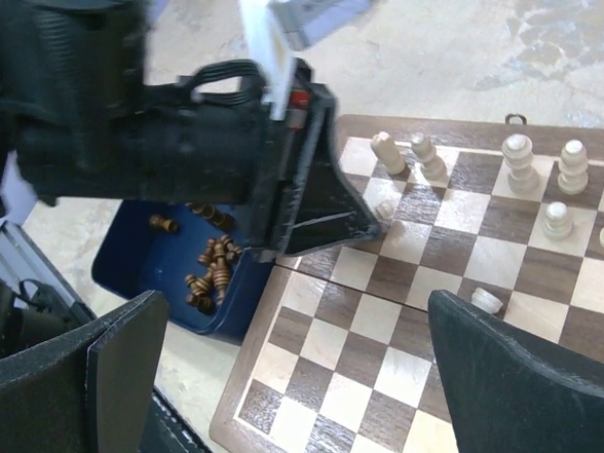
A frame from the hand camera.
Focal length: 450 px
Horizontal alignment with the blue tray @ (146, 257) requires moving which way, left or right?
left

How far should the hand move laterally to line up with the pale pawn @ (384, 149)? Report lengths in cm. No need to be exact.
6 centimeters right

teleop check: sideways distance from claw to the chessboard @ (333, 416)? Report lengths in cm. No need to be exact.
2 centimeters right

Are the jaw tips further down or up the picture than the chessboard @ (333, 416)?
up

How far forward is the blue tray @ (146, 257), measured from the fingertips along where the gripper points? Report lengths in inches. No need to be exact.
9 inches

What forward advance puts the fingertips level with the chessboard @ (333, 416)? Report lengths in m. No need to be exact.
0.02 meters

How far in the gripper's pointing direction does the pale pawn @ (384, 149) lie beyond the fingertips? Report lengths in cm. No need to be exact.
17 centimeters

